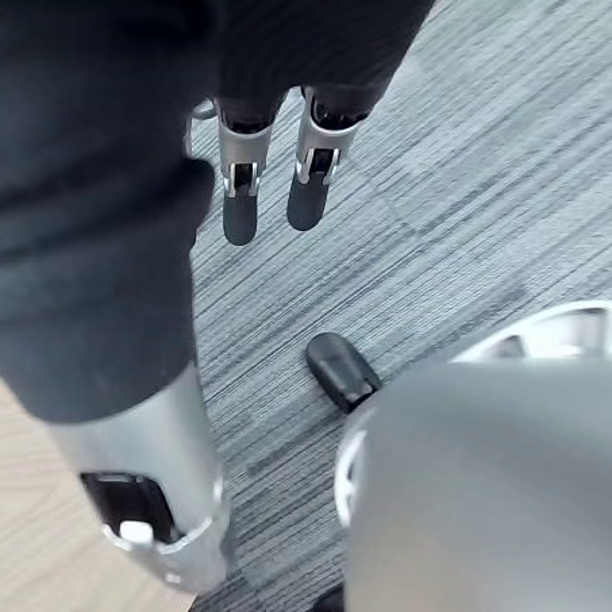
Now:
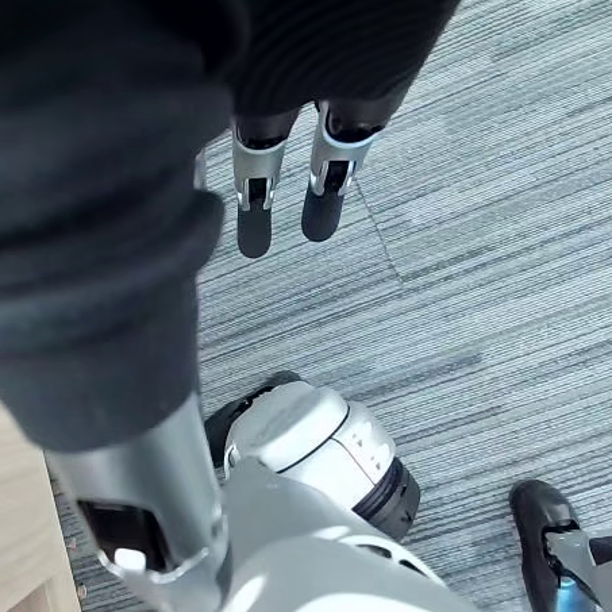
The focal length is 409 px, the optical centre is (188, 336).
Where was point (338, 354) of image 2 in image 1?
[376, 328]
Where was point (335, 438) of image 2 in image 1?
moved
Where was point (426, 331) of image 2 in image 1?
[460, 279]
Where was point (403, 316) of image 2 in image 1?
[431, 271]
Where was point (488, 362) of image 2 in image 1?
[534, 291]
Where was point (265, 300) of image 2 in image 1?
[287, 296]
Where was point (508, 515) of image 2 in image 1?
hidden
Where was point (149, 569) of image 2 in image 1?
on the gripper
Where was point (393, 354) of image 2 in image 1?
[433, 312]
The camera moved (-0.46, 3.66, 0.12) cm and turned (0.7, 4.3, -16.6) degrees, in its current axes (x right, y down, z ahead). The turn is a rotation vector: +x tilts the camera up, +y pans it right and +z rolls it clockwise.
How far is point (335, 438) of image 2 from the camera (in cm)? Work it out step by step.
Same point in image 1: it moved, so can't triangulate
Depth by eye ≈ 26.5 cm
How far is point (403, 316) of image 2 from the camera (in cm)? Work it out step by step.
Same point in image 1: (431, 271)
Lens distortion: small
Without the rotation = (431, 271) rotated by (-0.7, -4.3, 16.6) degrees = (399, 343)
Disparity in y = 343 - 316 = 27 px
Pixels from centre = 343 - 336 = 7 px
Depth = (focal length · move down - pixels from centre · move ahead) / disparity = (409 · 3.66 - 7 · 0.12) / 27 = (1496.94 - 0.84) / 27 = 1496.1 / 27 = 55.4 cm
